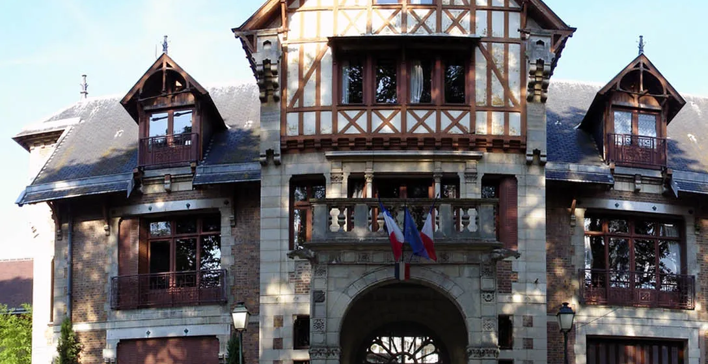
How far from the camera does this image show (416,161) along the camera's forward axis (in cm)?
2720

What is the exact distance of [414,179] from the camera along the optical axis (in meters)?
27.5

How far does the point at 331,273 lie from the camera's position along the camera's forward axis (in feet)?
83.1

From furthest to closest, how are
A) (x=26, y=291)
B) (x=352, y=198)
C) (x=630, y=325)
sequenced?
(x=26, y=291), (x=630, y=325), (x=352, y=198)

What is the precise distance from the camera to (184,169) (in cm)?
3070

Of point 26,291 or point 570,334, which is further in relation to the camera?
point 26,291

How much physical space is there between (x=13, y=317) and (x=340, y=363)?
14038 millimetres

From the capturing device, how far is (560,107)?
32985mm

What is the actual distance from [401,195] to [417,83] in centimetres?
257

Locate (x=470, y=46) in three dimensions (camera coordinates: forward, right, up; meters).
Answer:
(27.19, 2.58, 2.99)

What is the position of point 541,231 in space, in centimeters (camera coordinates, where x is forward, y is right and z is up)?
(2722, 416, -110)

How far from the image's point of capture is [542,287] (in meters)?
27.0

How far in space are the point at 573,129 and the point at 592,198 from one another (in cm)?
241

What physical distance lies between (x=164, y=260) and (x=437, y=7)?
9487mm

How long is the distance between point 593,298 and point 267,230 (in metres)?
8.04

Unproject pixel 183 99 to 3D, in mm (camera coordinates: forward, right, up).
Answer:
(31189, -4255, 2067)

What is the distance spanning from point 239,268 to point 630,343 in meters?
9.64

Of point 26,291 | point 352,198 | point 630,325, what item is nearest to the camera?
point 352,198

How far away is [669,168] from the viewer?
99.2 feet

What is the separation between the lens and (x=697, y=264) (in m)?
30.4

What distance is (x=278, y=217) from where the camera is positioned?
27.8 m

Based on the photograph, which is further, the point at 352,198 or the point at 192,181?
the point at 192,181

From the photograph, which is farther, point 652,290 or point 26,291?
point 26,291
